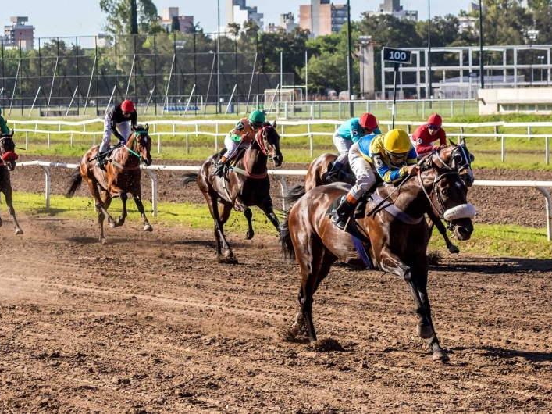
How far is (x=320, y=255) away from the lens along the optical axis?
7.63 m

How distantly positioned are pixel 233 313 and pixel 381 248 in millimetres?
2078

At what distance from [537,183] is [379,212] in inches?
215

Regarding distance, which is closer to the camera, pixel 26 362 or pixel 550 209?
pixel 26 362

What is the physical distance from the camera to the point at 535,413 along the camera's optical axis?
5.37 metres

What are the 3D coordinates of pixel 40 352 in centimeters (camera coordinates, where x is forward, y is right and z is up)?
(697, -186, -115)

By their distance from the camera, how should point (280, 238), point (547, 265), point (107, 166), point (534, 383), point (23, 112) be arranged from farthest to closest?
point (23, 112)
point (107, 166)
point (547, 265)
point (280, 238)
point (534, 383)

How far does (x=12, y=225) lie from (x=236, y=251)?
5.21 metres

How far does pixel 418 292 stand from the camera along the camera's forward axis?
22.1 ft

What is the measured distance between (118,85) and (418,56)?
96.1 ft

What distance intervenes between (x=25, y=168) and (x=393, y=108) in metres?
14.7

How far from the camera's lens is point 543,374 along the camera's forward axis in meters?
6.22

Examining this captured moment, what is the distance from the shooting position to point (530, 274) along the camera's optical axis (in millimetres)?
10259

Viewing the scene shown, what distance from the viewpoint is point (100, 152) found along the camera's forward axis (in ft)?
48.2

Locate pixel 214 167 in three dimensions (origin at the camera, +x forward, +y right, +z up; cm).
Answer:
(1283, -90, 57)

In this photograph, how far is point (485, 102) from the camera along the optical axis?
36.7m

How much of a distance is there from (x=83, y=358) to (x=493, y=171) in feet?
48.3

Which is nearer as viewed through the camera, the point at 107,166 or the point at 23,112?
the point at 107,166

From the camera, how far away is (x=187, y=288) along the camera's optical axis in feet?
32.3

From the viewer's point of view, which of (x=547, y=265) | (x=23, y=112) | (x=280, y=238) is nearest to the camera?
(x=280, y=238)

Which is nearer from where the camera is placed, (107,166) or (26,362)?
(26,362)

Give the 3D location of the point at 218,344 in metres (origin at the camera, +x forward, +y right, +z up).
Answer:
(7.24, -0.48, -1.13)

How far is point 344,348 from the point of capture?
7074mm
